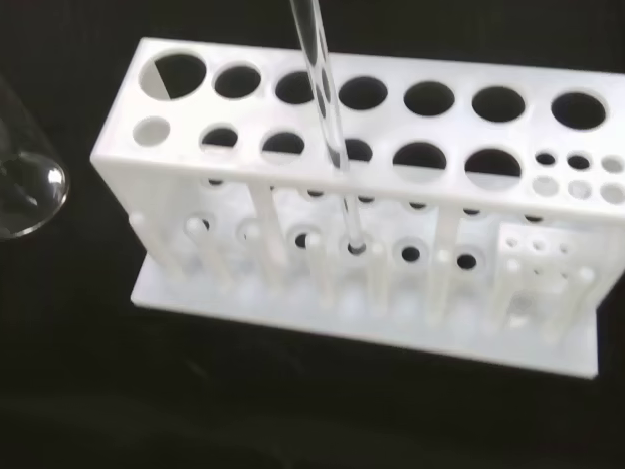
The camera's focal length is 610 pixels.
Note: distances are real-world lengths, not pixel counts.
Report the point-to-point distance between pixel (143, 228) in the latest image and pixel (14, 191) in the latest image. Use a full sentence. Pixel (14, 191) in the latest image lies at a distance from pixel (143, 228) in the latest image of about 10.5 cm.
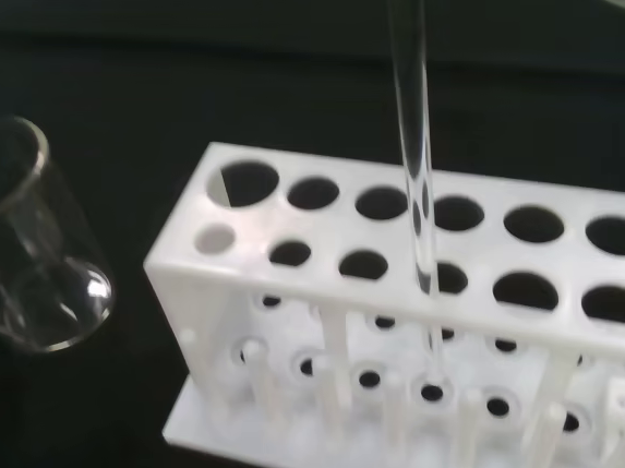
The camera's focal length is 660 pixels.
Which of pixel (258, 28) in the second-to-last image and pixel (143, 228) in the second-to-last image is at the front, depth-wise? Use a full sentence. Comparing pixel (258, 28) in the second-to-last image and pixel (143, 228) in the second-to-last image, the smaller distance from the camera belongs to pixel (143, 228) in the second-to-last image.
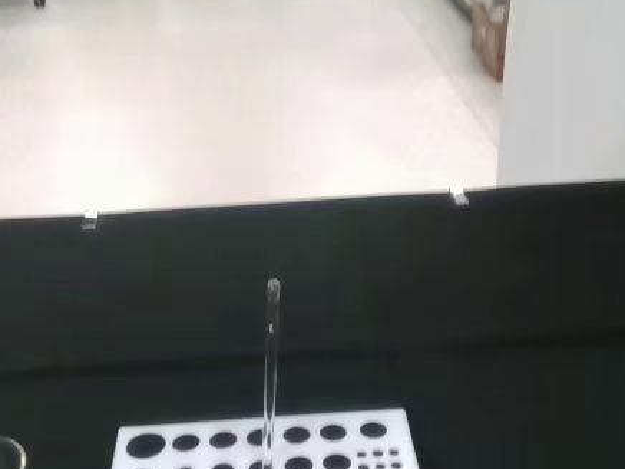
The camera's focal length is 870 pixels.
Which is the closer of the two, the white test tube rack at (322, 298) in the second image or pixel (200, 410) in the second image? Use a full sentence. Measured from the camera, the closer of the white test tube rack at (322, 298) in the second image and pixel (200, 410) in the second image is the white test tube rack at (322, 298) in the second image.
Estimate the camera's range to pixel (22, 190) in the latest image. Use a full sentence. Pixel (22, 190) in the latest image appears at a camera distance of 268.3 cm.
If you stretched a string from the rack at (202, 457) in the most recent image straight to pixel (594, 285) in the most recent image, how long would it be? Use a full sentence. The estimated distance from pixel (594, 285) in the most recent image to the rack at (202, 457) in the most recent image is 55.1 cm.
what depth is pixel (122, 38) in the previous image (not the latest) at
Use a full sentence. Pixel (122, 38) in the previous image (not the latest) is at a depth of 51.7 cm.
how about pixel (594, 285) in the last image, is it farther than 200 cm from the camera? no
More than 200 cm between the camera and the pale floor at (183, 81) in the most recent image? yes
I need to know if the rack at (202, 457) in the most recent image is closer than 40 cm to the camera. no
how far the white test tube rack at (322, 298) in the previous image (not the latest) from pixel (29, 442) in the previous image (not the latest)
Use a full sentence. Taking depth into account, the white test tube rack at (322, 298) in the previous image (not the latest) and pixel (29, 442) in the previous image (not the latest) are 16.5 cm apart.
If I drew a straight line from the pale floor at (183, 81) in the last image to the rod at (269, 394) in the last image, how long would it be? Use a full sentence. The distance separating the pale floor at (183, 81) in the last image and the rod at (269, 394) in the last image is roughly 298.3 cm.
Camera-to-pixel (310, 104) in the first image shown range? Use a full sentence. The distance between the lens and pixel (310, 104) in the first image shown is 26.3 cm.
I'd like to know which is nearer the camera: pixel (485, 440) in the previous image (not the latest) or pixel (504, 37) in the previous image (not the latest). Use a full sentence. In the depth comparison of pixel (485, 440) in the previous image (not the latest) and pixel (504, 37) in the previous image (not the latest), the closer one is pixel (485, 440) in the previous image (not the latest).
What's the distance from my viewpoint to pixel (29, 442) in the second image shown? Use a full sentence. Pixel (29, 442) in the second image shown has a depth from the camera of 30.3 cm.
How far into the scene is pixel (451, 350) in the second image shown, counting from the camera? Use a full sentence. The estimated depth of pixel (451, 350) in the second image shown from the camera is 30.8 cm.
